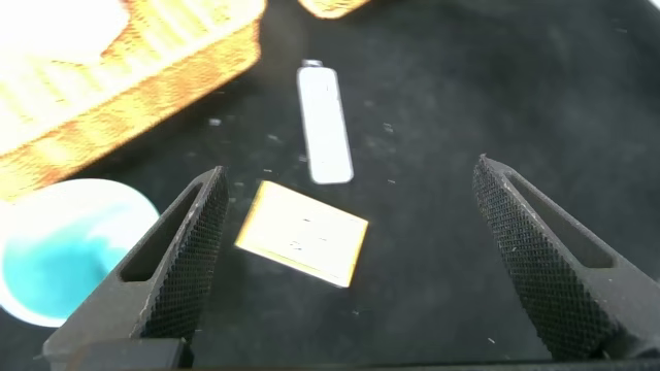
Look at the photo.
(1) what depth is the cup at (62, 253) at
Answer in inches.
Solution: approximately 8.6in
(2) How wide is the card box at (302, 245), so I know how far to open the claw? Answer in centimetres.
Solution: approximately 6.1cm
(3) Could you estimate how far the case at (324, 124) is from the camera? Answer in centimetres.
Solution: approximately 33.2cm
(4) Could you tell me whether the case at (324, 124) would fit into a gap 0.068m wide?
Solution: yes
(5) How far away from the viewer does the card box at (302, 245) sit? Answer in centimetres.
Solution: approximately 28.0cm
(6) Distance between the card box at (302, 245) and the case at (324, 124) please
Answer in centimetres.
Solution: approximately 12.4cm
